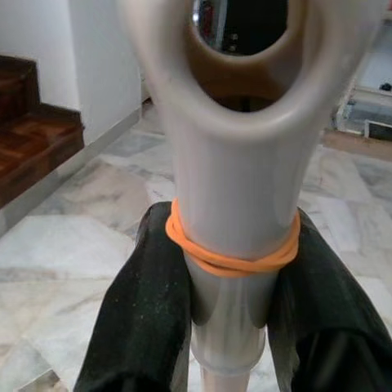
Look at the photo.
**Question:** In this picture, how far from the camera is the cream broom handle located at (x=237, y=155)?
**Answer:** 68 millimeters.

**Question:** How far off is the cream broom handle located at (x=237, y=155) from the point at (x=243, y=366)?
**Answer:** 67 millimeters.

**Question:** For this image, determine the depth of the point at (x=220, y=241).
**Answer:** 60 millimeters.

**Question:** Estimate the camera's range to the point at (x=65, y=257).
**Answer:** 999 millimeters.

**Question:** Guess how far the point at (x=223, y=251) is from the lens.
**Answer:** 61 millimeters.

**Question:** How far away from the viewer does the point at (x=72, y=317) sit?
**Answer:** 849 millimeters.

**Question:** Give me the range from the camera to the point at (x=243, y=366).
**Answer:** 100 millimeters.

